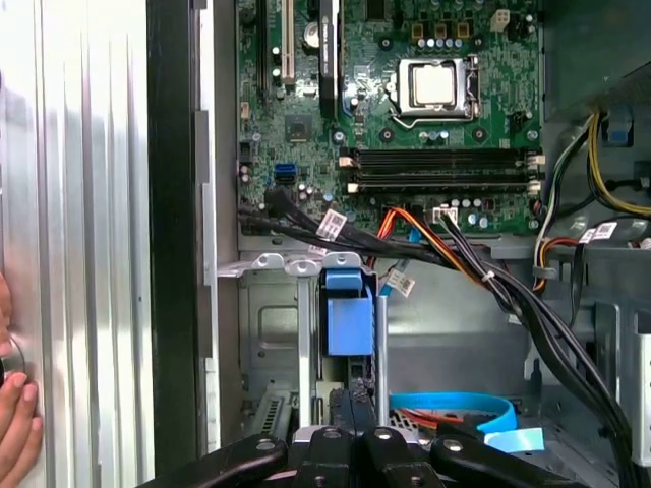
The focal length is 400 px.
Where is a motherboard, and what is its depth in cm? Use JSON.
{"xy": [380, 104], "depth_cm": 32.4}
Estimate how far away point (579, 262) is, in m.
0.262
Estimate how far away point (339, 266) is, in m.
0.184
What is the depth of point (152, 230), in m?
0.168
